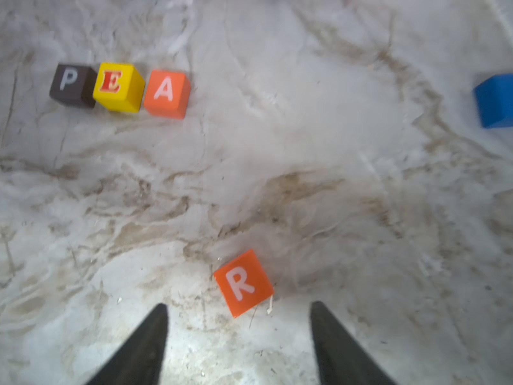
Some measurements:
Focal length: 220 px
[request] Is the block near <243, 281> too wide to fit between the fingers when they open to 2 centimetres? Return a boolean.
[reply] true
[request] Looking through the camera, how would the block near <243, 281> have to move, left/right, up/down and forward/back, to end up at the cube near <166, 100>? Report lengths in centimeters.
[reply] 5.9 centimetres to the left, 12.0 centimetres up and 2.8 centimetres forward
